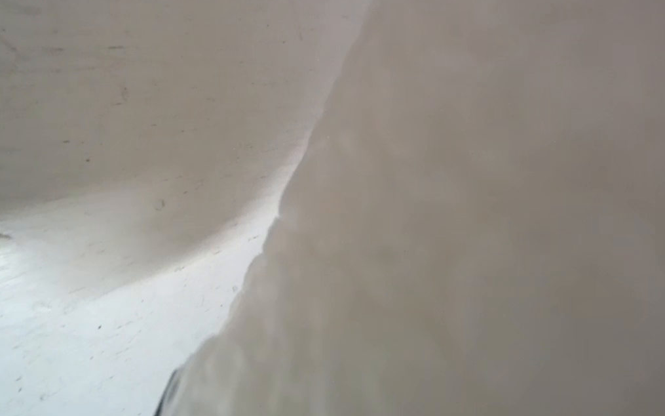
> I'd like the distance from the camera to the surface at (x=184, y=399). Tell me briefly.
The estimated depth of the surface at (x=184, y=399) from the camera is 81 millimetres.
> From where this photo was taken, how far away is the surface at (x=125, y=362)? Tell me briefly.
Relative to the camera, the surface at (x=125, y=362) sits at a depth of 153 millimetres.
> what is distance of the surface at (x=64, y=270) to the camera
Tell me briefly.
Looking through the camera, the surface at (x=64, y=270) is about 121 millimetres away.
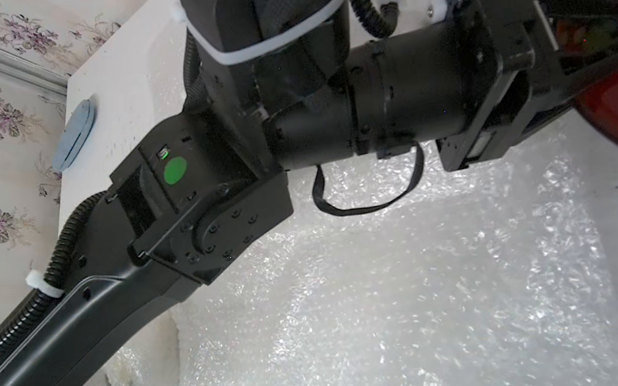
> I'd like the distance from the camera to the surface at (x=19, y=252). Tell me briefly.
The estimated depth of the surface at (x=19, y=252) from the camera is 708 millimetres.
> From where this photo was taken, how far away is the surface at (x=46, y=206)? Tell me briefly.
Relative to the camera, the surface at (x=46, y=206) sits at a depth of 772 millimetres.
> what is distance of the surface at (x=410, y=37) to the camera
Tell me briefly.
Looking through the camera, the surface at (x=410, y=37) is about 212 millimetres away.
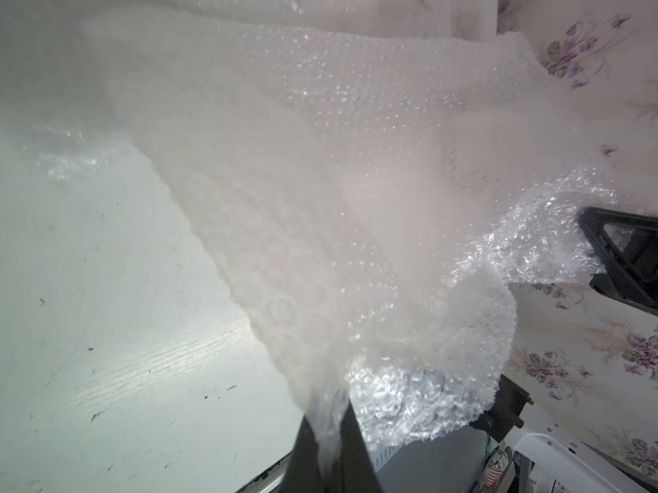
> I'd like the distance from the camera to the surface at (x=645, y=144). Tell me briefly.
The estimated depth of the surface at (x=645, y=144) from the camera is 496 millimetres.
> From where this photo was taken, how far away is the surface at (x=290, y=414)? Tell me briefly.
Relative to the camera, the surface at (x=290, y=414) sits at a depth of 342 millimetres.
> what is distance of the surface at (x=570, y=20) to the camera
Tell me briefly.
Looking through the camera, the surface at (x=570, y=20) is about 535 millimetres away.
